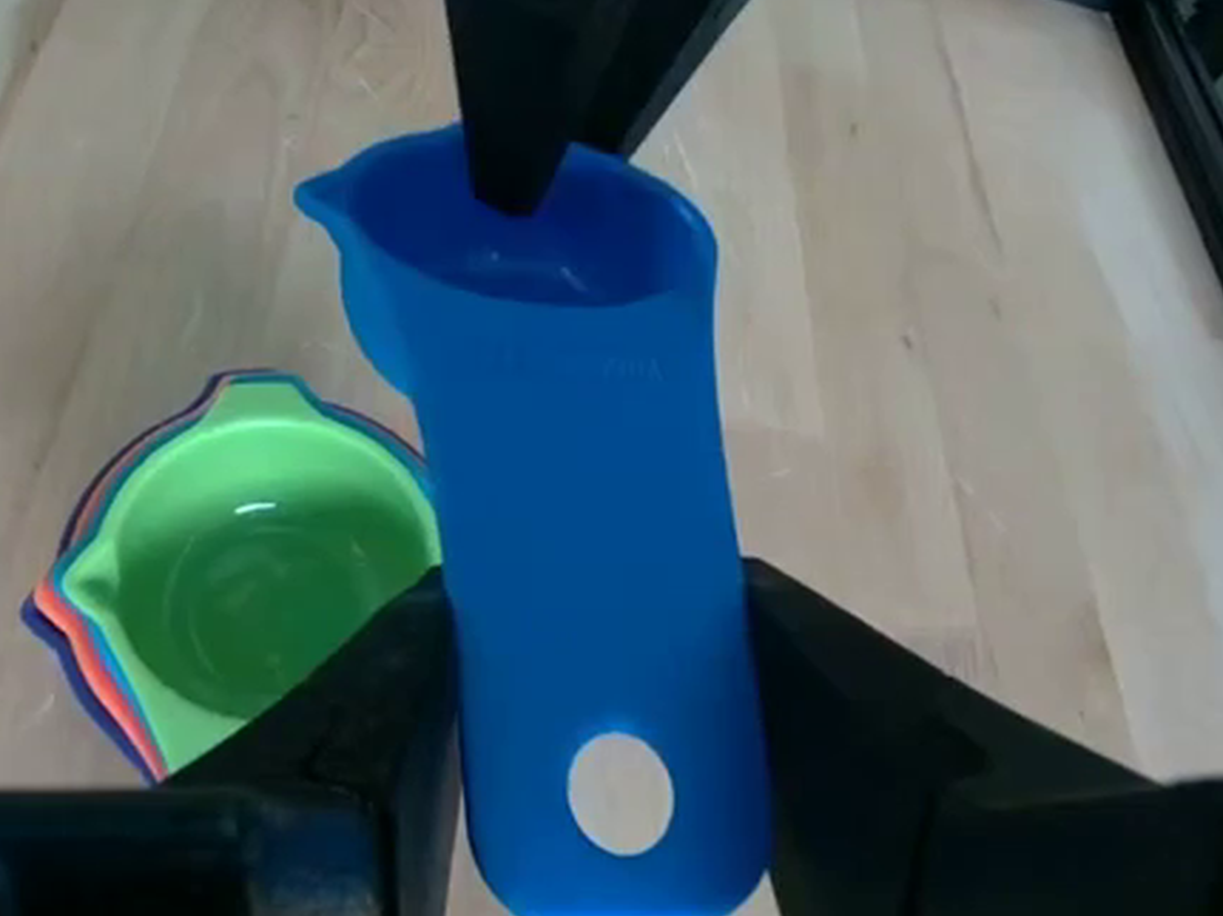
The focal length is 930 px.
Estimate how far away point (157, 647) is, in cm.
17.1
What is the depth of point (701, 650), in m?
0.092
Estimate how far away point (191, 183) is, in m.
0.295
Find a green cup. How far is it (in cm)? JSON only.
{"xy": [263, 536], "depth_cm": 19.8}
